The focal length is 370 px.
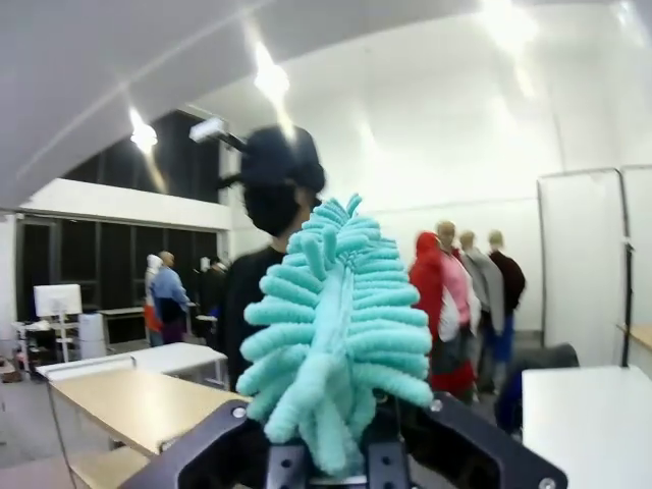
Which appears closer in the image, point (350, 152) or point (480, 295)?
point (480, 295)

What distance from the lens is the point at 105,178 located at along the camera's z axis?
19.190 feet

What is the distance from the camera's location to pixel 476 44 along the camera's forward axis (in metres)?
4.91

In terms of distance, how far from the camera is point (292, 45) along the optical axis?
5.172ft

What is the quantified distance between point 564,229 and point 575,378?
224.0 centimetres

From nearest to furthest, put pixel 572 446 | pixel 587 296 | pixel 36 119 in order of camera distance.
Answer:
pixel 572 446 < pixel 36 119 < pixel 587 296

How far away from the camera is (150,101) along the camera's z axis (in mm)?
1937

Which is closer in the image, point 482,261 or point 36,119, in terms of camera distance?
point 36,119

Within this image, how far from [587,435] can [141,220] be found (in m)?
7.28

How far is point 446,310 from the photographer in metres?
2.25

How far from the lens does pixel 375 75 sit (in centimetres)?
557.6

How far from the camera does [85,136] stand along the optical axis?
221.9 cm

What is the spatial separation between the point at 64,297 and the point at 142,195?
2.69 m

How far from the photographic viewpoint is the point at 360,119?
585.2 cm

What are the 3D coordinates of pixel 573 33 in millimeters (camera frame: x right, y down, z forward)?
(4083, -3663, 4208)

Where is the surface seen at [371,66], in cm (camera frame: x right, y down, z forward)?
(77.0, -316.0, 555.4)

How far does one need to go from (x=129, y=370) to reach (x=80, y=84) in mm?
1810
